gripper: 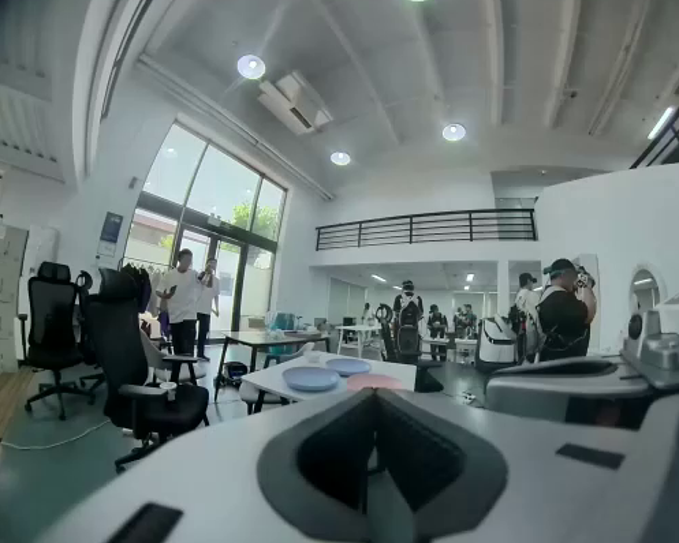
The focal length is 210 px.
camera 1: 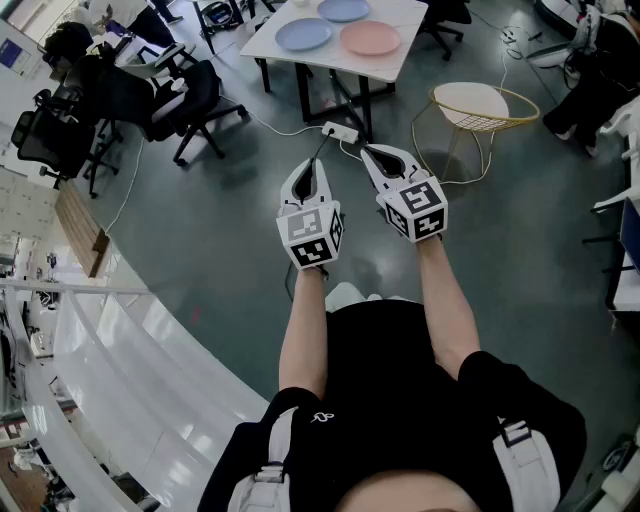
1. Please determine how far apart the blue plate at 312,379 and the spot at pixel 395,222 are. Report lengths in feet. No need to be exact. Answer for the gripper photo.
around 17 ft
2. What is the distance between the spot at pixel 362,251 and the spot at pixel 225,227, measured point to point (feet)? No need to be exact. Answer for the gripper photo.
around 11 ft
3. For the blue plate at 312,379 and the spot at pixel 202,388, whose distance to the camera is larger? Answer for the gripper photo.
the spot at pixel 202,388
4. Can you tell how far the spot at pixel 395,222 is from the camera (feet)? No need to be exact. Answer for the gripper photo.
around 18 ft
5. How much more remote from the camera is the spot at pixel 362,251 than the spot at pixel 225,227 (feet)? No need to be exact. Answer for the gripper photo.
around 4 ft
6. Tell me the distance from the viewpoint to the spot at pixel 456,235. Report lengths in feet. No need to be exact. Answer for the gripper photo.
around 15 ft
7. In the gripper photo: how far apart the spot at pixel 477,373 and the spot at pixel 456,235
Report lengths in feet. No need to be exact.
around 10 ft
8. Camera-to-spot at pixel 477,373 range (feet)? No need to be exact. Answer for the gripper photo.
around 10 ft
